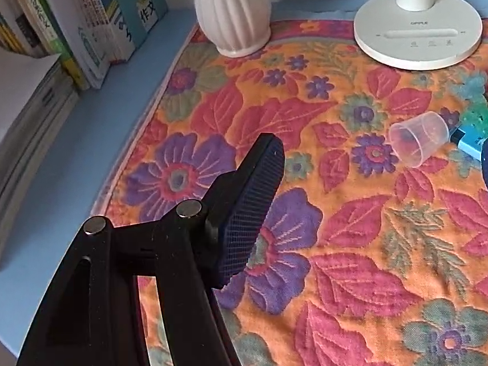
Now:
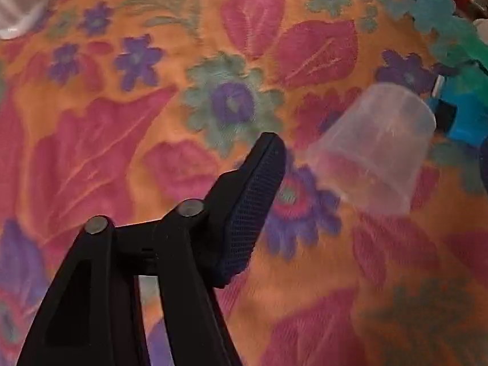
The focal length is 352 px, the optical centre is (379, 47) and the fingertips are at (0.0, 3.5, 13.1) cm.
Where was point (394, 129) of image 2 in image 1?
[432, 136]
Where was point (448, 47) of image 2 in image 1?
[470, 107]
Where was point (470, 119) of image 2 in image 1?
[470, 140]
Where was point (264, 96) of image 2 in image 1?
[379, 114]
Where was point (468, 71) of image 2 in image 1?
[472, 116]
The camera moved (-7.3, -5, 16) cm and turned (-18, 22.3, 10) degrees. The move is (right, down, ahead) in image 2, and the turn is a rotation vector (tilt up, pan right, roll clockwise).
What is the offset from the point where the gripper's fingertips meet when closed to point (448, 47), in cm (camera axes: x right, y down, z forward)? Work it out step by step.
Match in image 1: (470, 107)
Lens distortion: small
Corrected for the turn = (470, 107) rotated by (18, -22.3, -10) degrees = (329, -10)
Shift in x = 329 − 448 = -119 px
Pixels from centre = 329 − 379 = -50 px
Depth = (focal length × move right − pixels from centre × move ahead) ÷ shift = (352 × (-7.3) − (-50) × 16) ÷ (-119) = (-2569.6 − (-800)) ÷ (-119) = -1769.6 ÷ (-119) = 14.9 cm
Right of the camera = (x − centre x) × depth ÷ focal length = (448 − 379) × 14.9 ÷ 352 = 2.9 cm
Down from the camera = (y − centre y) × depth ÷ focal length = (47 − 47) × 14.9 ÷ 352 = 0.0 cm
Offset = (right, down, depth) − fingertips = (2.9, 0.0, 14.9) − (0.0, 3.5, 13.1) = (2.9, -3.5, 1.8) cm
Between the fingers? no
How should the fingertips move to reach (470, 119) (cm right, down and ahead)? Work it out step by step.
Match in image 1: (470, 140)
Lens distortion: small
Corrected for the turn = (470, 140) rotated by (18, -22.3, -10) degrees = (334, 21)
Shift in x = 334 − 470 = -136 px
Pixels from centre = 334 − 379 = -45 px
Depth = (focal length × move right − pixels from centre × move ahead) ÷ shift = (352 × (-7.3) − (-45) × 16) ÷ (-136) = (-2569.6 − (-720)) ÷ (-136) = -1849.6 ÷ (-136) = 13.6 cm
Right of the camera ≈ 3.7 cm
Down from the camera ≈ 2.9 cm
Offset = (right, down, depth) − fingertips = (3.7, 2.9, 13.6) − (0.0, 3.5, 13.1) = (3.7, -0.6, 0.5) cm
Between the fingers? maybe
